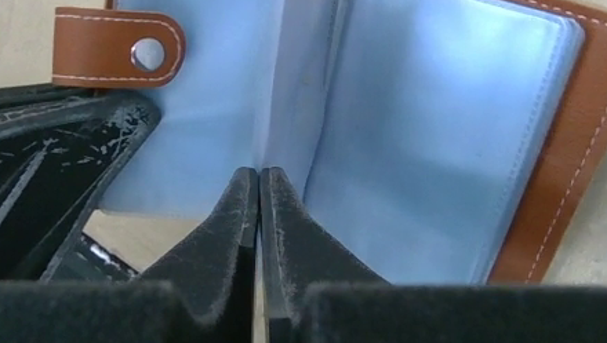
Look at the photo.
Query: Guess how far pixel (249, 171) is from the lens.
Result: Seen from the camera, pixel (249, 171) lies at a depth of 14.2 centimetres.
Query: What's the camera depth reading for pixel (489, 69)?
Result: The distance between the lens and pixel (489, 69) is 15.9 centimetres.
Query: camera to pixel (511, 185) distance pls
Result: From the viewpoint of this photo, pixel (511, 185) is 16.5 centimetres away.
